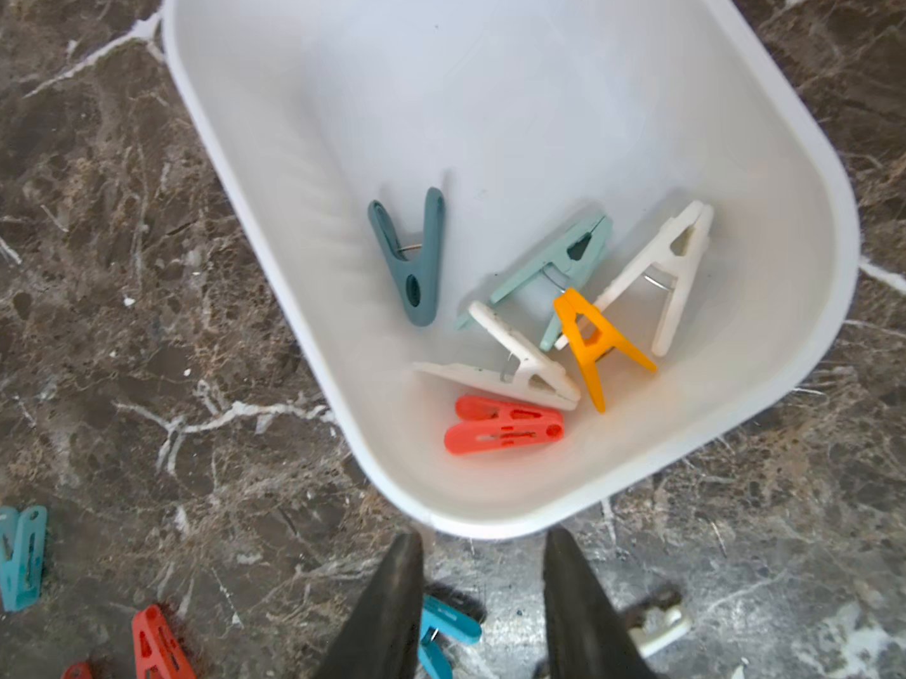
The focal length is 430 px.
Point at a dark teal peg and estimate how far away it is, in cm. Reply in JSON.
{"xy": [417, 274], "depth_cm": 19.1}
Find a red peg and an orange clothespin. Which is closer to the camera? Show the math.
Red peg: at (164, 670), depth ≈ 22.8 cm
Orange clothespin: at (498, 424), depth ≈ 17.0 cm
Compare the depths: 17.0 < 22.8
Closer to the camera: orange clothespin
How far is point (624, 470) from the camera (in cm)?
12.4
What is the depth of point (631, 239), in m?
0.185
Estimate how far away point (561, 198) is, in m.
0.193
